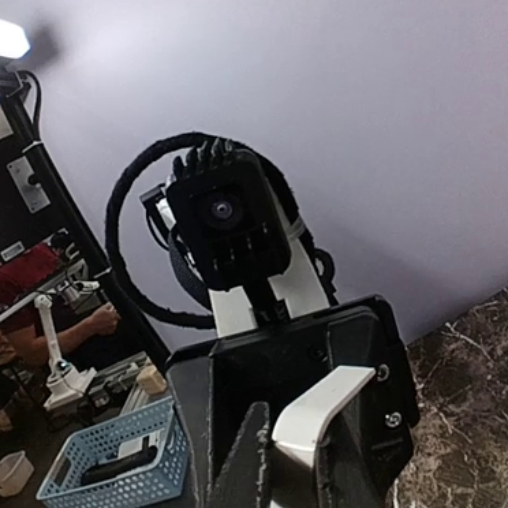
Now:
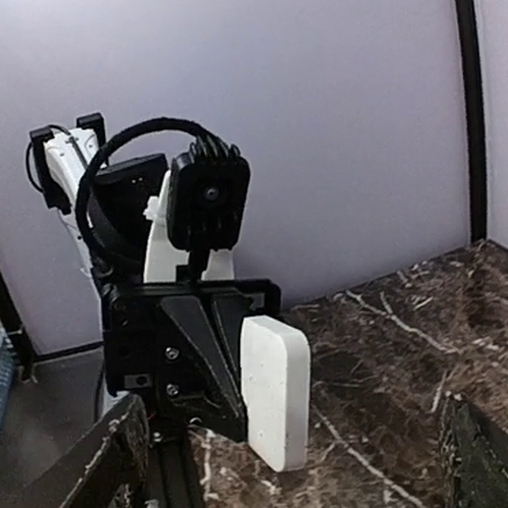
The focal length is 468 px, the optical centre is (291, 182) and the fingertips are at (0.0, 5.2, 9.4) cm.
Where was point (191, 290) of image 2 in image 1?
[270, 333]
